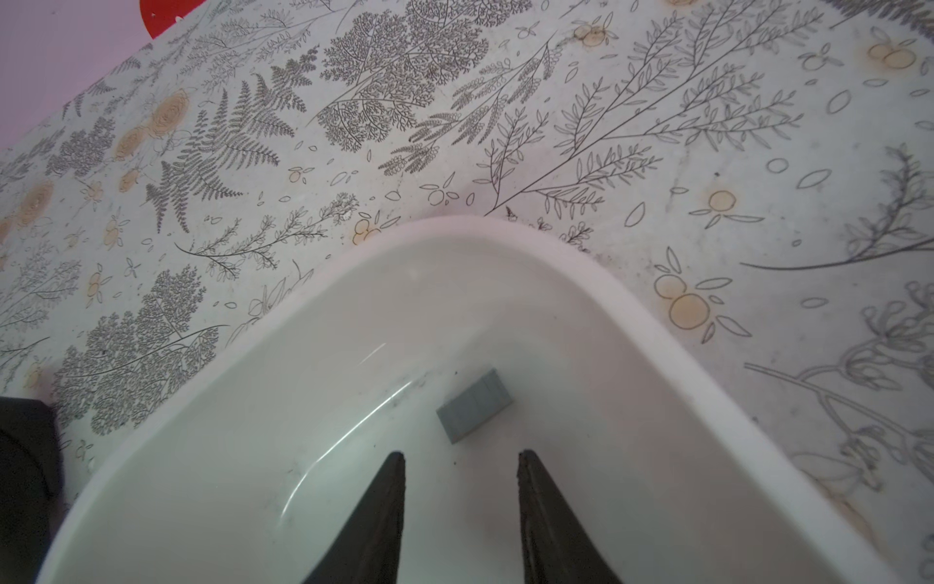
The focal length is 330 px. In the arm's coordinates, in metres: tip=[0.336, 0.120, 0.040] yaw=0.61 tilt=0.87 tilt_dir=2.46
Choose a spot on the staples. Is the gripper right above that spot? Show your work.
Staples: pixel (475, 411)
Spot straight below the gripper: (480, 459)
Offset right in the picture ≈ -0.001 m
Offset up in the picture ≈ 0.016 m
Picture right, in the arm's axes = (cos(yaw), sin(yaw)) = (cos(0.61), sin(0.61)) = (0.820, 0.573)
Picture up, in the arm's axes = (-sin(yaw), cos(yaw)) = (-0.573, 0.820)
Move = offset right × picture right + offset up × picture up = -0.001 × (0.820, 0.573) + 0.016 × (-0.573, 0.820) = (-0.010, 0.013) m
Goal = tip + move = (0.336, 0.120) + (-0.010, 0.013) = (0.326, 0.133) m
Length of the move = √((-0.010)² + 0.013²) = 0.016 m
Lined up (within 0.02 m)? 0.016 < 0.02, so yes
